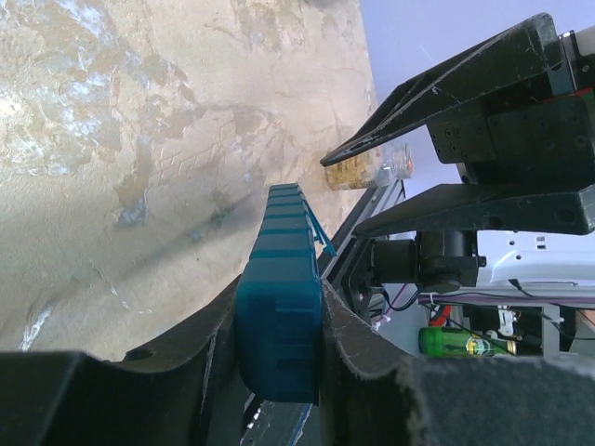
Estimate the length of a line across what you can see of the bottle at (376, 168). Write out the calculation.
True size ≈ 10.0 cm
Endpoints: (329, 185), (410, 156)
Size in the image = sqrt((410 - 329)^2 + (185 - 156)^2) = 86 px
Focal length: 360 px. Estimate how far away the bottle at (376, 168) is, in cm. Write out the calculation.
Distance from the camera = focal length * true size / size in the image = 360 * 10.0 / 86 = 41.9 cm
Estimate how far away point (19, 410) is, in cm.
3.1
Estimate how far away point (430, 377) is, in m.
0.033
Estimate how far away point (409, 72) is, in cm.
65.4
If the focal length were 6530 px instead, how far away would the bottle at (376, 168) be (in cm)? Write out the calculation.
Distance from the camera = focal length * true size / size in the image = 6530 * 10.0 / 86 = 759.3 cm
